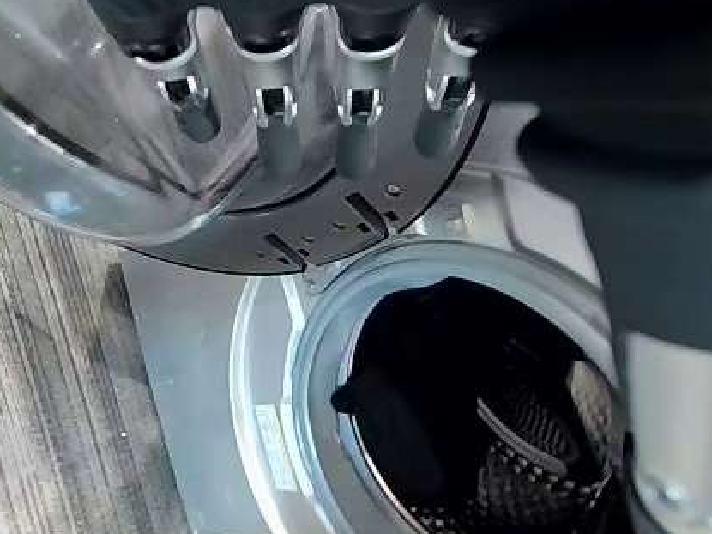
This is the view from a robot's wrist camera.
(1) How do the point at (446, 208) and the point at (211, 294) compare, which is closer to the camera?
Solution: The point at (446, 208).
(2) What is the depth value of the point at (692, 301)?
Solution: Approx. 7.3 centimetres.
(3) between the point at (91, 481) and the point at (428, 2) which is further from camera
Solution: The point at (91, 481).
(4) Need depth of the point at (313, 198) from the camera.
Solution: Approx. 37.3 centimetres.
